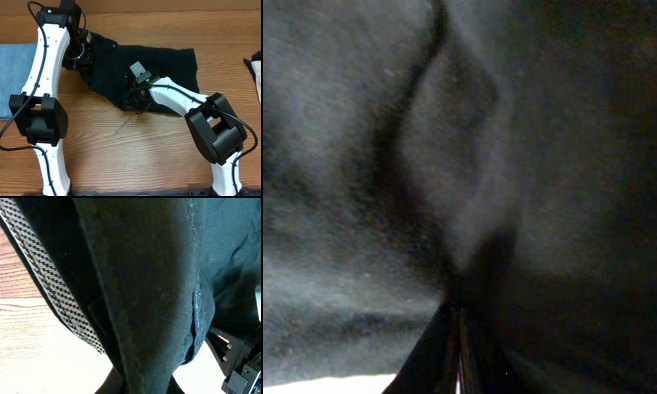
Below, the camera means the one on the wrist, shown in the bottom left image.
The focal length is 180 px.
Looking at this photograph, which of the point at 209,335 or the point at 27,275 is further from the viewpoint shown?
the point at 209,335

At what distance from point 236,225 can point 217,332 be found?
5.67 inches

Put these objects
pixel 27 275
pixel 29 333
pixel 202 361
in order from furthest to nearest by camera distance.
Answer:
pixel 202 361, pixel 29 333, pixel 27 275

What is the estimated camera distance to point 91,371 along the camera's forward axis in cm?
28.8

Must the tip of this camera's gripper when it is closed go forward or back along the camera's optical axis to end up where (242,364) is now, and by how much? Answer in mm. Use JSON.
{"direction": "forward", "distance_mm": 88}

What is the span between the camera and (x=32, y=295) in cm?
22.0

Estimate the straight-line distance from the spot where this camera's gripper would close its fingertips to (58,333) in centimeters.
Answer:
18.6

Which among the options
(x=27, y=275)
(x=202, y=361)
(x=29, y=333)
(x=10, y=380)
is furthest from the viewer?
(x=202, y=361)

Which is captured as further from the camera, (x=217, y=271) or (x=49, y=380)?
(x=49, y=380)

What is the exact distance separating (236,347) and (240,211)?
172 mm

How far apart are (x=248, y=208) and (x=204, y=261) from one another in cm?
8.6

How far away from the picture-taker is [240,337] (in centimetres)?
19.3

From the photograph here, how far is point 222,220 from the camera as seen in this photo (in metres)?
0.22

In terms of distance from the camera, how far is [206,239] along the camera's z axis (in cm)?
22.8

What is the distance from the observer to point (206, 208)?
0.697ft

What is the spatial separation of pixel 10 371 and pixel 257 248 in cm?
40.0

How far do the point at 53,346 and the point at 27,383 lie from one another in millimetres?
86

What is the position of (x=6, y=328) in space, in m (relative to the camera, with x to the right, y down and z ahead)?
(-0.160, 0.043, 0.236)

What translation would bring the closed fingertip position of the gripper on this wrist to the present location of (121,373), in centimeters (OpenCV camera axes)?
(-0.8, -0.5, -2.9)

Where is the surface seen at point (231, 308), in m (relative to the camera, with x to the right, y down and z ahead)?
(0.152, 0.018, 0.255)

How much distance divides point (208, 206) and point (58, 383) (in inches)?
13.36

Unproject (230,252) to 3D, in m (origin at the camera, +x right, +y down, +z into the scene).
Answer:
(0.140, -0.060, 0.238)

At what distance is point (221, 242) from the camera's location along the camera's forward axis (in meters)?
0.23

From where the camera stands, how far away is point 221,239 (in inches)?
9.07

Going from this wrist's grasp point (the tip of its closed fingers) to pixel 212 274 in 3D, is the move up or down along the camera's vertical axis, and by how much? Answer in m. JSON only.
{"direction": "up", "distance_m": 0.065}

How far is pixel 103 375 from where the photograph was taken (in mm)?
295

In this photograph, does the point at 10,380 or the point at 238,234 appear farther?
the point at 10,380
